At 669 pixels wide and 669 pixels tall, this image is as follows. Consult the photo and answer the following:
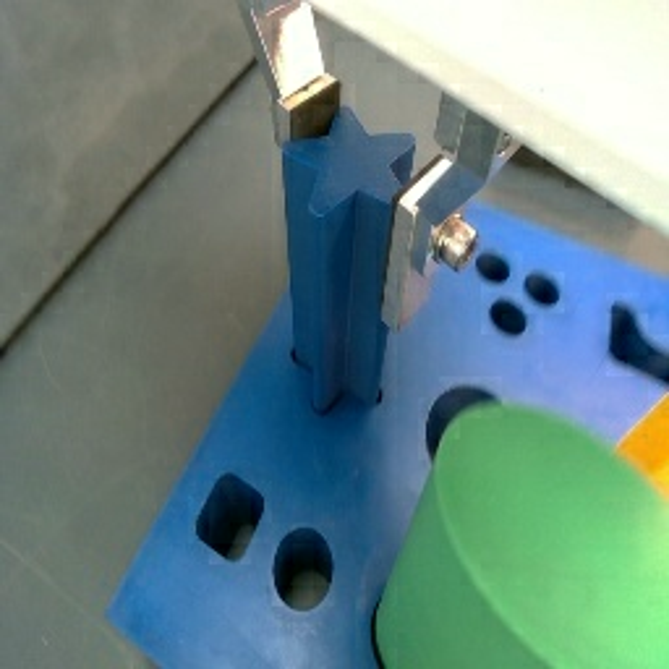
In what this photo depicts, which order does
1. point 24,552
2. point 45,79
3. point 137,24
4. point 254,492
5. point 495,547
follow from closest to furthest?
point 495,547
point 254,492
point 24,552
point 45,79
point 137,24

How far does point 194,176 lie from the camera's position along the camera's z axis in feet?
1.12

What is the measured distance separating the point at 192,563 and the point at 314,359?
2.97 inches

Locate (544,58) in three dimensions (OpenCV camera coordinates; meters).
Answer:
(0.037, -0.036, 0.069)

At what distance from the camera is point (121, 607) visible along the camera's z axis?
151 mm

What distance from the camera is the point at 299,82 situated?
0.419 feet

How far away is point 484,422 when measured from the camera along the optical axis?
7.3 cm

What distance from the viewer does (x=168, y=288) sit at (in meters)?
0.29

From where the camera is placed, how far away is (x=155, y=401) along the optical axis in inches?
9.72

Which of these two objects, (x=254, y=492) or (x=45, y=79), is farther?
(x=45, y=79)

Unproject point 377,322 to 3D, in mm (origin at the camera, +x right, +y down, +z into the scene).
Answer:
(18, -4, 147)

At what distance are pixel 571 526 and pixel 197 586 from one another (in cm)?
13.4

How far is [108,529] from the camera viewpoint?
21.3 centimetres

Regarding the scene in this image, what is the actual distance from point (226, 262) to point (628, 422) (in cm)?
24.9

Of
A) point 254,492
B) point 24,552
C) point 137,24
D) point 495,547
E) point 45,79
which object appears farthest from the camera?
point 137,24

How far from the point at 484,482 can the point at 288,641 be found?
0.11m

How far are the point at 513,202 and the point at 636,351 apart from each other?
0.14 meters

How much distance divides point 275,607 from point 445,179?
12.5 cm

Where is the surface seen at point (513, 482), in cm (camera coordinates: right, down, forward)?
(3.1, 1.8, 6.7)

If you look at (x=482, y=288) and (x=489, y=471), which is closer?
(x=489, y=471)

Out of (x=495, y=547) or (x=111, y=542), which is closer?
(x=495, y=547)

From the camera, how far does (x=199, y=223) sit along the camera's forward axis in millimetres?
317

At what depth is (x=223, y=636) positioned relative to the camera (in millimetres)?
147
